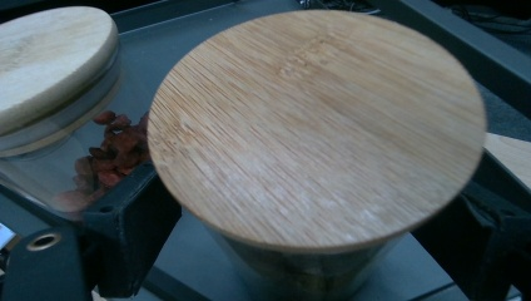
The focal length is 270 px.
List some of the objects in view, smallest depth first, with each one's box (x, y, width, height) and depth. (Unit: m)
1. light wooden board: [148, 11, 338, 242]; 0.054 m
2. light wooden board: [0, 6, 118, 131]; 0.082 m
3. dried red berry: [93, 110, 23, 15]; 0.094 m
4. dried red berry: [75, 157, 18, 19]; 0.099 m
5. dried red berry: [89, 147, 26, 12]; 0.101 m
6. dried red berry: [111, 114, 20, 14]; 0.102 m
7. dried red berry: [91, 159, 25, 14]; 0.103 m
8. dried red berry: [73, 174, 21, 20]; 0.105 m
9. dried red berry: [54, 191, 36, 21]; 0.108 m
10. dried red berry: [98, 171, 25, 17]; 0.111 m
11. dried red berry: [114, 152, 26, 16]; 0.111 m
12. dried red berry: [138, 113, 11, 22]; 0.112 m
13. dried red berry: [116, 166, 21, 10]; 0.113 m
14. light wooden board: [485, 133, 46, 55]; 0.278 m

